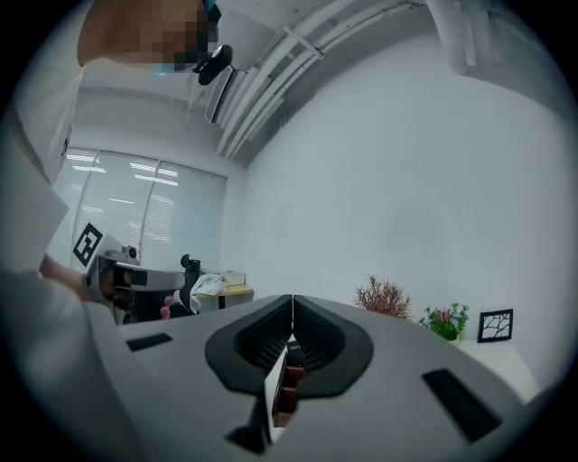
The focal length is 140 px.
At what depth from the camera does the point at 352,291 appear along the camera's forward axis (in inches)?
24.03

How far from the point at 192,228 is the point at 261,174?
1181 mm

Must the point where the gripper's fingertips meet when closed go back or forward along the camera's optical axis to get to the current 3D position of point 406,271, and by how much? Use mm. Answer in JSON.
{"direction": "forward", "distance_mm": 336}

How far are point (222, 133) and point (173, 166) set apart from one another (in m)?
1.034

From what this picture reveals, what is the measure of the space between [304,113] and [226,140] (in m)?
1.217

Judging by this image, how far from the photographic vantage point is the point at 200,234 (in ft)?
5.523

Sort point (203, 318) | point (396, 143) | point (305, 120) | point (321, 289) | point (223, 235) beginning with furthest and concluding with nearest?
point (223, 235) → point (305, 120) → point (321, 289) → point (396, 143) → point (203, 318)

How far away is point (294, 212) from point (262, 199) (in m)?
0.617

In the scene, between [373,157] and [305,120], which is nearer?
[373,157]

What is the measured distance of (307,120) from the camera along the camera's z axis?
106.0cm

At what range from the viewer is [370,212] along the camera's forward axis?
1.956 ft

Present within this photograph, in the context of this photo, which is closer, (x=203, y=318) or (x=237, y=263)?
(x=203, y=318)

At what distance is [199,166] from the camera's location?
1719mm

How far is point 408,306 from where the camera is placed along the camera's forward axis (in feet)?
1.261

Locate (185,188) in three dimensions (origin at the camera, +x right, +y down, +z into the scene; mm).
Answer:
(-1489, -577, 1595)

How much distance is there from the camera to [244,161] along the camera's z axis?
2208mm

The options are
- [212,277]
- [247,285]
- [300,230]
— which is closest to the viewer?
[300,230]

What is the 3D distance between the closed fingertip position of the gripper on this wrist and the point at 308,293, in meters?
0.815

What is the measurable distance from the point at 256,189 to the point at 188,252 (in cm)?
123.7

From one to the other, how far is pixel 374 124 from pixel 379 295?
87.2cm

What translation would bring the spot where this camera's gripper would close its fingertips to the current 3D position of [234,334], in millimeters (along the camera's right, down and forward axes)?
(-20, -3, -54)

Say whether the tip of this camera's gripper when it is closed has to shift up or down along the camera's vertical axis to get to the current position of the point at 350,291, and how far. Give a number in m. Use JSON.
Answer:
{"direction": "down", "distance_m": 0.255}

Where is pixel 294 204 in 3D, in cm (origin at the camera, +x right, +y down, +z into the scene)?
(2.3, -19.2, 104.2)

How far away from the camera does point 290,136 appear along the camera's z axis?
1244mm

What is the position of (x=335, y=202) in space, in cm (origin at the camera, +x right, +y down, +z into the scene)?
(25.1, -15.4, 76.0)

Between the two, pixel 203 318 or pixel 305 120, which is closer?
pixel 203 318

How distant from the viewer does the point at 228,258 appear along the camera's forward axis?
6.112ft
